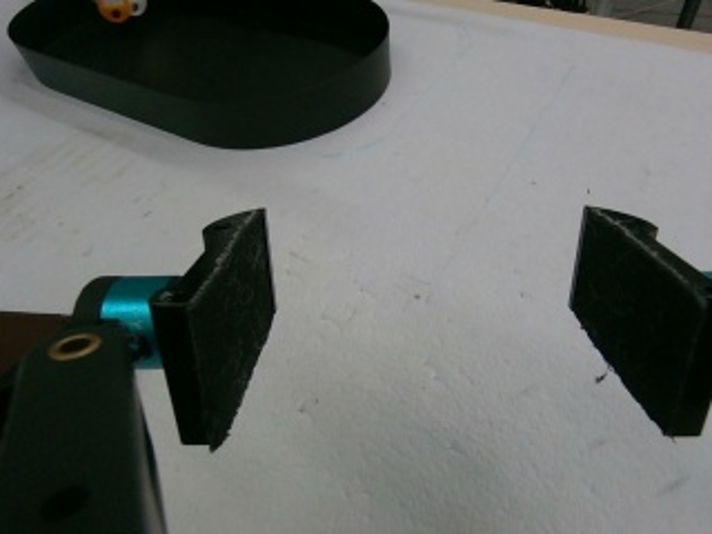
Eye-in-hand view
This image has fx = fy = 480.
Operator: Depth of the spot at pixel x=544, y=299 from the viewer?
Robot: Around 0.185 meters.
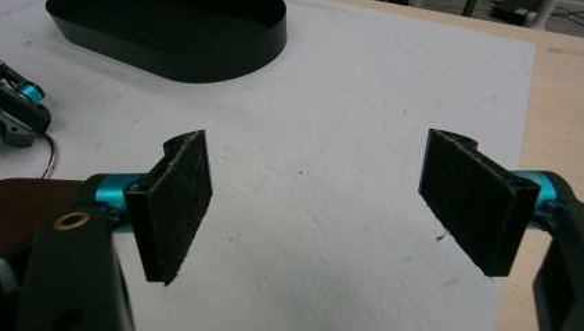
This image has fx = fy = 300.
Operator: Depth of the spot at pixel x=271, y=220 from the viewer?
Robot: Around 0.179 meters.
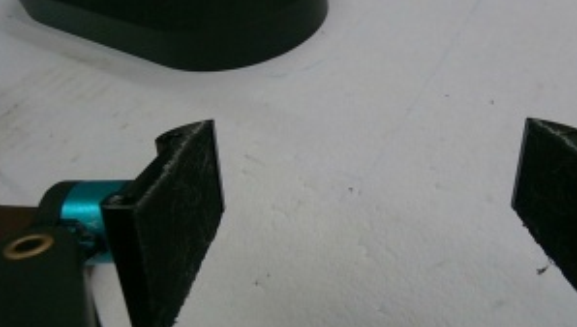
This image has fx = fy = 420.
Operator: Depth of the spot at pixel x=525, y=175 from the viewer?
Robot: Around 0.099 meters.
